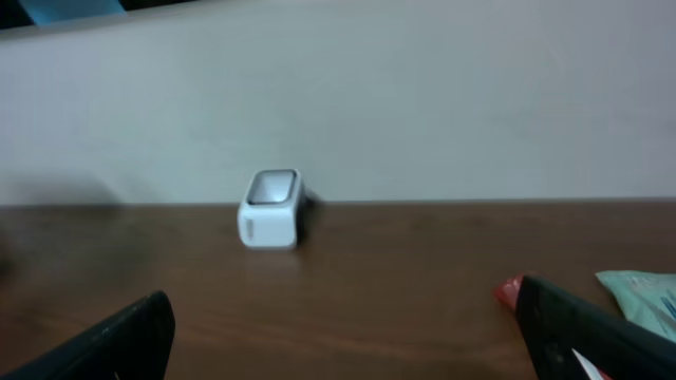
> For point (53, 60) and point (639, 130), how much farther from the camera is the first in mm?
117 millimeters
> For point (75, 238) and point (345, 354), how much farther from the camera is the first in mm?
290 millimeters
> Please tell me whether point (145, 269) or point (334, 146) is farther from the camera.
point (334, 146)
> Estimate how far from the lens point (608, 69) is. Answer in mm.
499 millimeters
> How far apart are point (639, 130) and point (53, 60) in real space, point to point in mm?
1021 millimeters
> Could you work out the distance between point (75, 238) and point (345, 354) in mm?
573 millimeters
